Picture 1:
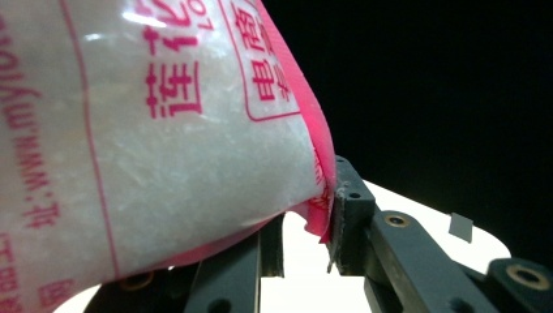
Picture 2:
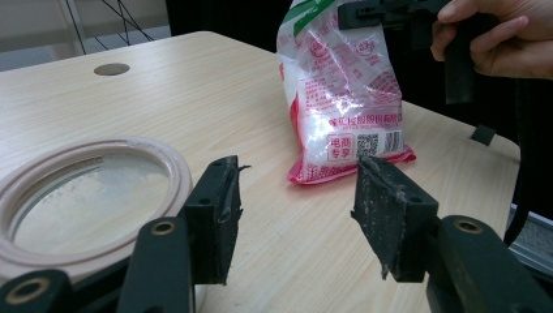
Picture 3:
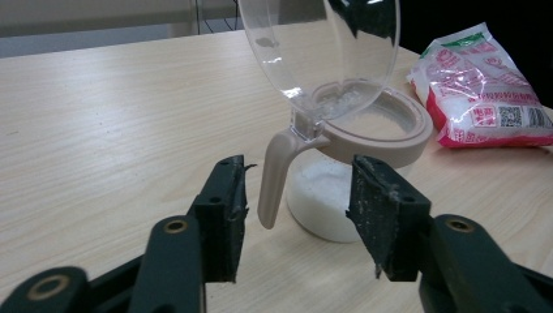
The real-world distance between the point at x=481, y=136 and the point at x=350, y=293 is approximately 0.224 meters.
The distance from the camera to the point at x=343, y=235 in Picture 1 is 0.081 meters.
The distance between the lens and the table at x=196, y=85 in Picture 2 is 0.403 meters.
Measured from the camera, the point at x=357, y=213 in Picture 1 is 0.079 meters away.
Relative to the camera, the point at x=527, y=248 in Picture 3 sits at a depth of 0.214 meters.
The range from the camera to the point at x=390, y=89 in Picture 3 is 0.191 meters.
